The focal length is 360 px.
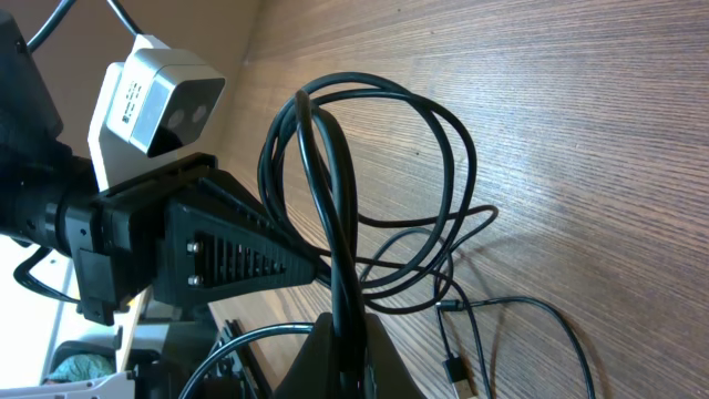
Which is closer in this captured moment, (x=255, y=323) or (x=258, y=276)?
(x=258, y=276)

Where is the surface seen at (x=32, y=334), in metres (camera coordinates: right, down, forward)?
(-1.917, 0.817, 2.145)

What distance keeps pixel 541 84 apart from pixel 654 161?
94 millimetres

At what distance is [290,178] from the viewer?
55.0 cm

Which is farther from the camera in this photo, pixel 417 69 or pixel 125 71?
pixel 417 69

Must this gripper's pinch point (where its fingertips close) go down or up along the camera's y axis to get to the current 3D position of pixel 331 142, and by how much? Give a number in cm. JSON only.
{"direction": "up", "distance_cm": 4.9}

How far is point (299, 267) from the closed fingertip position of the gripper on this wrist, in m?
0.092

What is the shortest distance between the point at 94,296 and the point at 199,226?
2.23 inches

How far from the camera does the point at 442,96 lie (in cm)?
33.9

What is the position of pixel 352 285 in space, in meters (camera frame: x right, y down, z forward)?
(0.000, 0.020, 0.085)

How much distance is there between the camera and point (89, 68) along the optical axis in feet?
2.406

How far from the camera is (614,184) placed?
0.709 ft

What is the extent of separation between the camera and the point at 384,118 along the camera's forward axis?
40.0 cm

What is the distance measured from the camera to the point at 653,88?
0.689 feet

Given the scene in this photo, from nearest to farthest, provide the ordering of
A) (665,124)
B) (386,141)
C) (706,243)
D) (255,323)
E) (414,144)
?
(706,243)
(665,124)
(414,144)
(386,141)
(255,323)

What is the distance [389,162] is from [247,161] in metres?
0.410

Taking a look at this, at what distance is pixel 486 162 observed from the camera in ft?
0.947

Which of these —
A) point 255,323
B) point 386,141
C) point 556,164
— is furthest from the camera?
point 255,323

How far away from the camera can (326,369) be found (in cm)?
6.4

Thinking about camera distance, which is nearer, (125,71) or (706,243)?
(125,71)

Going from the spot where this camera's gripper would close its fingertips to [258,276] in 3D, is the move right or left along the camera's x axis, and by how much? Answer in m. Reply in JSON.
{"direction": "left", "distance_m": 0.048}

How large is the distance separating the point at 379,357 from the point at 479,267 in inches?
9.02

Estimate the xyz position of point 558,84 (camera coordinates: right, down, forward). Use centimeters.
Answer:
(14.9, -8.1, 25.5)

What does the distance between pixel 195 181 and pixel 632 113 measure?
258 mm

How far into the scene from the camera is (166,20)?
2.526 ft

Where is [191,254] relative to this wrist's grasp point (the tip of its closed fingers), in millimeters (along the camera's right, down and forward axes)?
(-79, -7, 82)

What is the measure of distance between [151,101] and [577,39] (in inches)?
10.72
